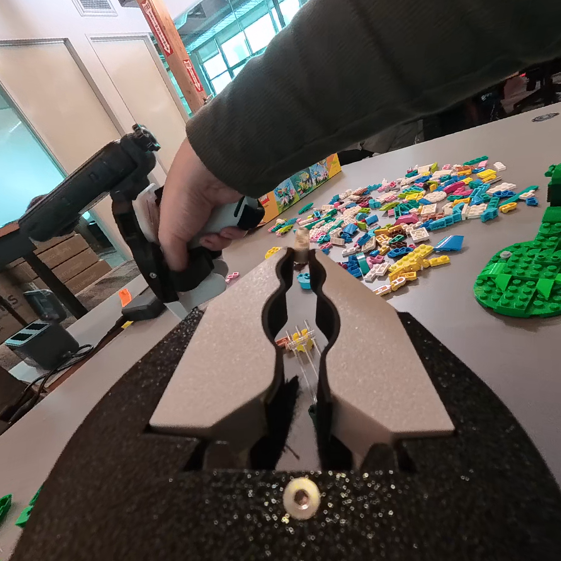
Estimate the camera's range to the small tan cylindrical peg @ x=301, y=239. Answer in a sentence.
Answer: Looking through the camera, the small tan cylindrical peg @ x=301, y=239 is about 14 cm away.
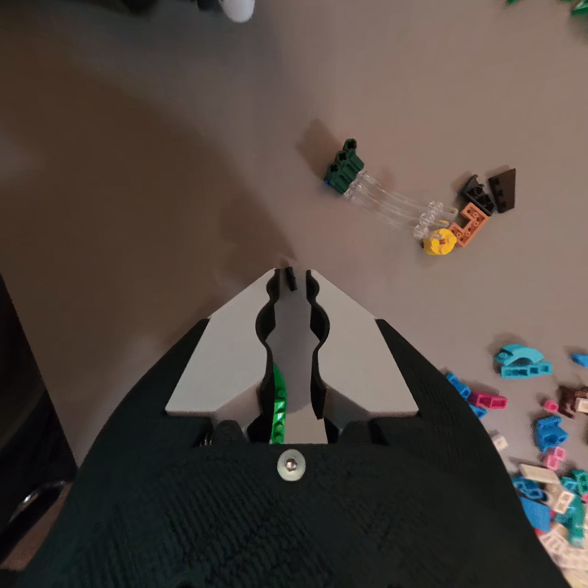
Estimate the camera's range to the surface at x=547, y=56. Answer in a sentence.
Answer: Looking through the camera, the surface at x=547, y=56 is about 15 cm away.
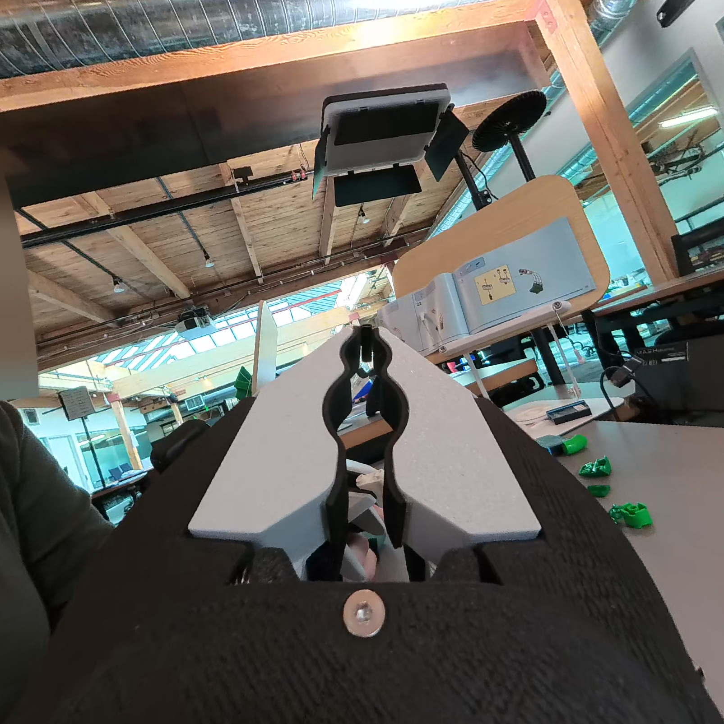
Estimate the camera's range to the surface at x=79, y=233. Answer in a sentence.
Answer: Looking through the camera, the surface at x=79, y=233 is about 330 cm away.
